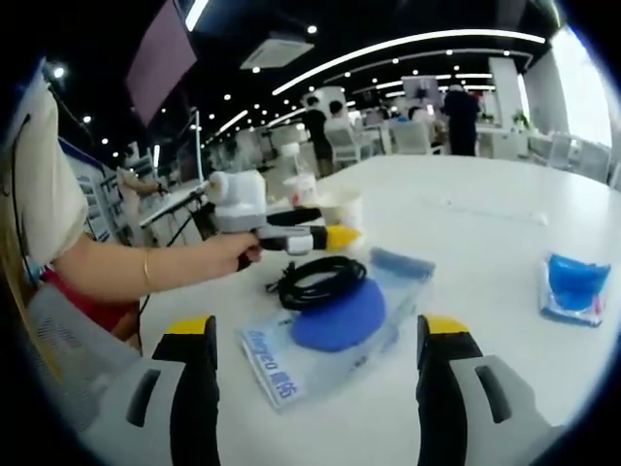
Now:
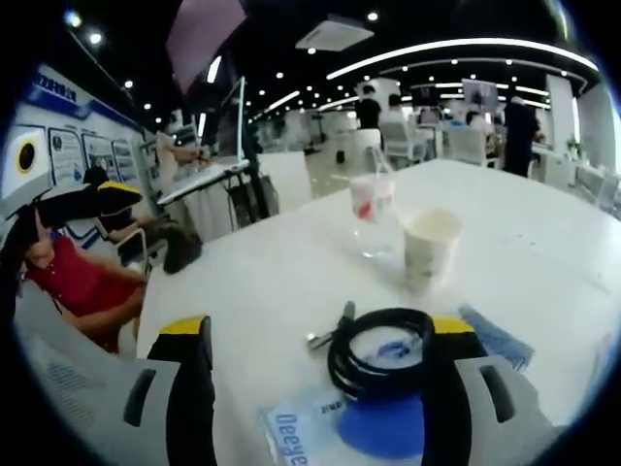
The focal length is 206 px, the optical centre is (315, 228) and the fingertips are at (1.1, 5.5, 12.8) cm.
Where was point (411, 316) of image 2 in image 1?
[337, 261]
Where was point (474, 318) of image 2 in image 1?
[379, 252]
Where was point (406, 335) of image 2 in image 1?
[335, 273]
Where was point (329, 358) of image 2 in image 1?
[280, 294]
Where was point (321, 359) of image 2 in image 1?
[276, 297]
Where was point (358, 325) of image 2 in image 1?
[299, 273]
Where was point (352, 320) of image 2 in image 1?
[294, 269]
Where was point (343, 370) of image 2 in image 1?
[291, 297]
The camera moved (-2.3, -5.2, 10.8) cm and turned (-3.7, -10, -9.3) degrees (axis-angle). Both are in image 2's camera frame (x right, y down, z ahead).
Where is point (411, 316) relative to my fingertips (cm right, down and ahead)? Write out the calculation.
Match in image 1: (337, 261)
Lens distortion: too large to triangulate
Estimated depth ≈ 17.0 cm
Right of the camera ≈ 9.3 cm
Down from the camera ≈ 8.4 cm
Offset = (right, down, depth) − fingertips = (9.3, 8.4, 17.0) − (1.1, 5.5, 12.8) = (8.2, 2.9, 4.2) cm
Between the fingers? no
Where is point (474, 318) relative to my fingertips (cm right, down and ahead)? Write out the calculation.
Match in image 1: (379, 252)
Lens distortion: too large to triangulate
Estimated depth ≈ 13.5 cm
Right of the camera ≈ 14.8 cm
Down from the camera ≈ 8.4 cm
Offset = (right, down, depth) − fingertips = (14.8, 8.4, 13.5) − (1.1, 5.5, 12.8) = (13.7, 2.9, 0.7) cm
Between the fingers? no
